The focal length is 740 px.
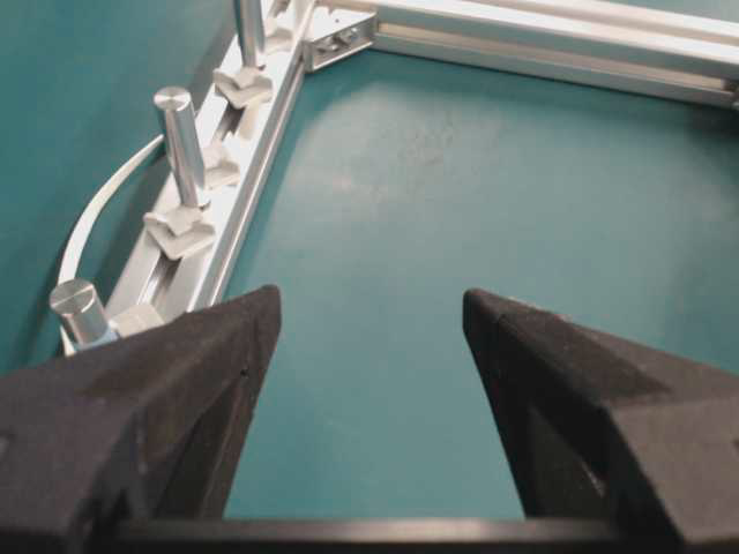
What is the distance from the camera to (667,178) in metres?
0.339

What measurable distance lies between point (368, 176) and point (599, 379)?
247 millimetres

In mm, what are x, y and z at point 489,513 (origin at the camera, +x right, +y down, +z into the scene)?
(45, 82, 249)

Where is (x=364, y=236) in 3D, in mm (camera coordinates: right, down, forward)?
(3, -16, 315)

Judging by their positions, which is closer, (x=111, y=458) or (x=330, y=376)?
(x=111, y=458)

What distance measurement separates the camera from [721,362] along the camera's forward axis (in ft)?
0.932

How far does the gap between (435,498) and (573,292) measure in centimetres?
10.5

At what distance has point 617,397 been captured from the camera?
88 mm

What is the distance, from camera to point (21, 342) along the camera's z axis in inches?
11.00

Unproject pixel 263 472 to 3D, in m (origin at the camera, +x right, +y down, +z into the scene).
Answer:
(-0.032, 0.069, 0.254)

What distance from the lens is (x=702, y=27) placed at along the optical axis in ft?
1.150

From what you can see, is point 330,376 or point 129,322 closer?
point 129,322

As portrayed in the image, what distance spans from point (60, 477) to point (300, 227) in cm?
24.1

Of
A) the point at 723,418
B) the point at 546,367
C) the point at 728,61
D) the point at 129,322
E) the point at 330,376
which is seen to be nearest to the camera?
the point at 723,418

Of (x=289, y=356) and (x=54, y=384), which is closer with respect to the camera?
(x=54, y=384)

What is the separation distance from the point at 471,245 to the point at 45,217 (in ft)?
0.600

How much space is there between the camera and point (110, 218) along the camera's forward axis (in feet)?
1.034

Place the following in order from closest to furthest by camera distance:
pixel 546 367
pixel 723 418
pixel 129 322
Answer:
pixel 723 418
pixel 546 367
pixel 129 322

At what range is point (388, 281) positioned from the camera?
0.302 m

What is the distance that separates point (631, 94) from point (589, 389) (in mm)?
316

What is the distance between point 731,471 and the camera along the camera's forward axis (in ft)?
0.236

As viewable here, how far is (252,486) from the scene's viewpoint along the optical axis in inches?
9.90
